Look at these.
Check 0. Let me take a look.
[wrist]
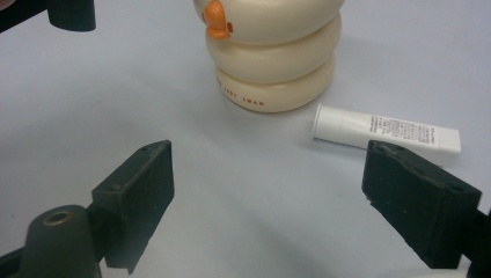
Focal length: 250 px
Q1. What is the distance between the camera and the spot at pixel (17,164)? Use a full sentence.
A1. The camera sees the spot at pixel (17,164) at a depth of 8.8in.

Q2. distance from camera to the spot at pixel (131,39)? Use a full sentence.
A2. From the lens, the spot at pixel (131,39) is about 12.3in away.

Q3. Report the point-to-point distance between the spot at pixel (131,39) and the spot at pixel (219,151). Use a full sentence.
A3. The spot at pixel (131,39) and the spot at pixel (219,151) are 8.4in apart.

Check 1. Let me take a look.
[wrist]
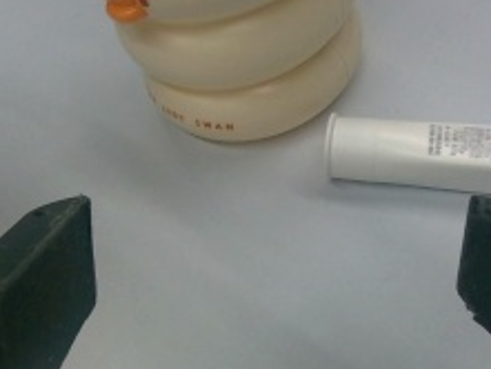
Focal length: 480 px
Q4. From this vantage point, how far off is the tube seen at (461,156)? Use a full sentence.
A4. Relative to the camera, the tube seen at (461,156) sits at a depth of 6.6in.

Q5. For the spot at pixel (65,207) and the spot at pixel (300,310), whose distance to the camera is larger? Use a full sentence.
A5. Checking the spot at pixel (65,207) against the spot at pixel (300,310), the farther from the camera turns out to be the spot at pixel (300,310).

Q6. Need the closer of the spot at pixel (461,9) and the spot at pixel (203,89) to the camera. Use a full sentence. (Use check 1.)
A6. The spot at pixel (461,9) and the spot at pixel (203,89) differ in depth, and the closer of them is the spot at pixel (203,89).

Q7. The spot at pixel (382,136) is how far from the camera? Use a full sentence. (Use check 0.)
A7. The camera sees the spot at pixel (382,136) at a depth of 6.4in.

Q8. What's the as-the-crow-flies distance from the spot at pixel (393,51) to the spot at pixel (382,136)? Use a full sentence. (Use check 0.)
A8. A straight line from the spot at pixel (393,51) to the spot at pixel (382,136) would be 4.6in long.

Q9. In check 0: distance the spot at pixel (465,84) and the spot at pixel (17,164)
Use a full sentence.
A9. Between the spot at pixel (465,84) and the spot at pixel (17,164), the distance is 15.1in.

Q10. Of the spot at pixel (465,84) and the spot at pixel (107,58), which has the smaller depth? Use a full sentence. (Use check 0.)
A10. Of the spot at pixel (107,58) and the spot at pixel (465,84), the one nearer the lens is the spot at pixel (465,84).

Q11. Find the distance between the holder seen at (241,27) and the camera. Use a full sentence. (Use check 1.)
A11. Measured from the camera, the holder seen at (241,27) is 6.5in away.

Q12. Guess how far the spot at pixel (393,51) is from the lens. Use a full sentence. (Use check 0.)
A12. The spot at pixel (393,51) appears at a camera distance of 9.2in.

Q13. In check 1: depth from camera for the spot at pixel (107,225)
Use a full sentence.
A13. From where the picture was taken, the spot at pixel (107,225) is about 8.4in away.

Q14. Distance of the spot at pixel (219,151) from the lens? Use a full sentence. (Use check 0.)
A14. The camera depth at the spot at pixel (219,151) is 7.8in.

